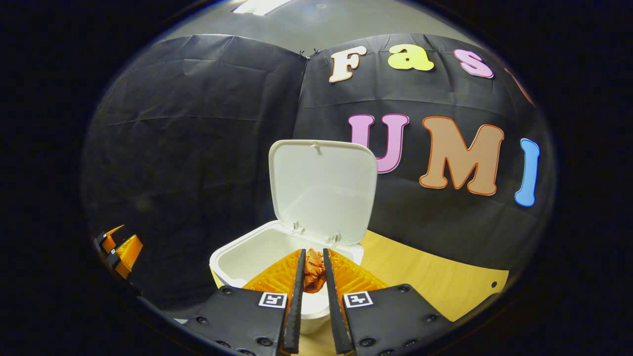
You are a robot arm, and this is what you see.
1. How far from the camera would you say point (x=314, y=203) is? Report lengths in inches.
9.8 inches or so.
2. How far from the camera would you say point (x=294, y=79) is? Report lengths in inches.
35.4 inches or so.
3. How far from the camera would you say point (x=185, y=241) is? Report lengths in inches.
31.4 inches or so.
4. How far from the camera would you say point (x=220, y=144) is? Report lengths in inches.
34.7 inches or so.
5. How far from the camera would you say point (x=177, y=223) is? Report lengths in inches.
30.0 inches or so.
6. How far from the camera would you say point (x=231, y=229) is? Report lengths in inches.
42.1 inches or so.
